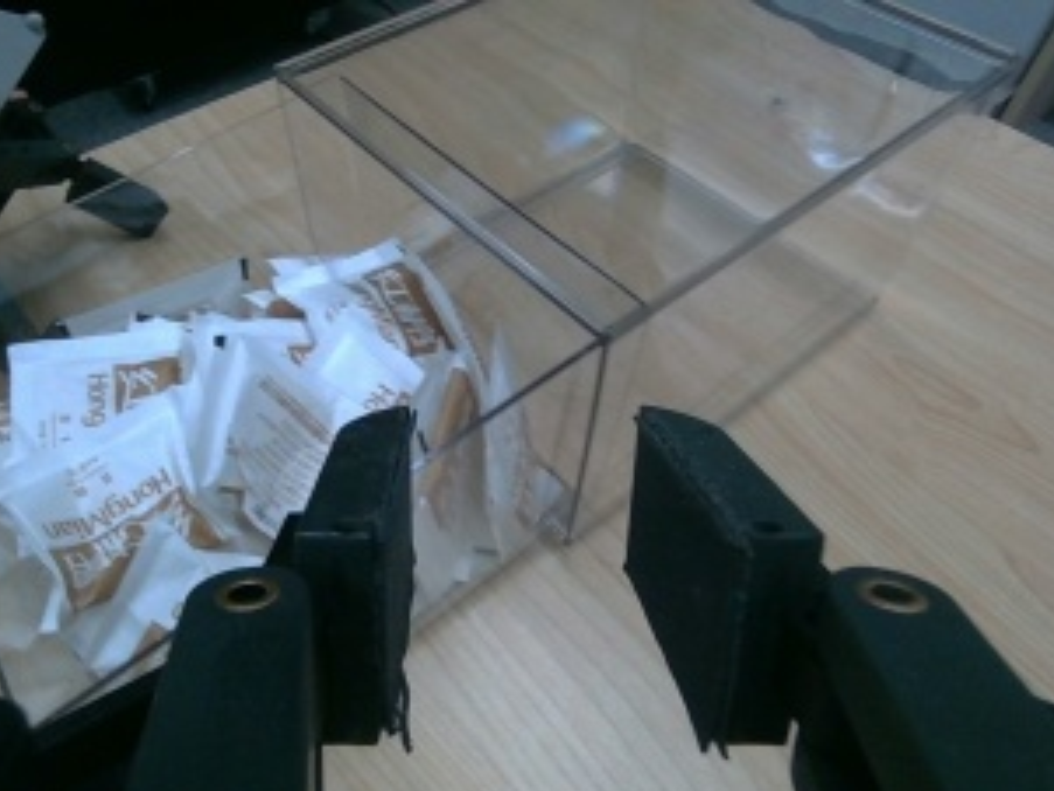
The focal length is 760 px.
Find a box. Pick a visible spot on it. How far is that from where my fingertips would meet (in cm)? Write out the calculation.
Where the fingertips would meet: at (521, 463), depth: about 11.2 cm
Box: at (618, 166), depth: about 39.3 cm
Forward = object depth - fingertip depth = 39.3 - 11.2 = 28.1 cm
Right of the fingertips: about 7.2 cm
Down from the fingertips: about -13.7 cm
Total distance = sqrt(forward^2 + right^2 + down^2) = sqrt(28.1^2 + 7.2^2 + (-13.7)^2) = 32.1 cm
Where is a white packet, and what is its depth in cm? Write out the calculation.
Location: (89, 376)
Edge pixels: (11, 401), (177, 377)
Apparent size = sqrt((177 - 11)^2 + (401 - 377)^2) = 168 px
Physical size: about 4.8 cm
Distance = focal length * physical size / apparent size = 760 * 4.8 / 168 = 21.7 cm
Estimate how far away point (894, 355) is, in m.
0.316
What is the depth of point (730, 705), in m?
0.078
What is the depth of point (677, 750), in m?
0.228
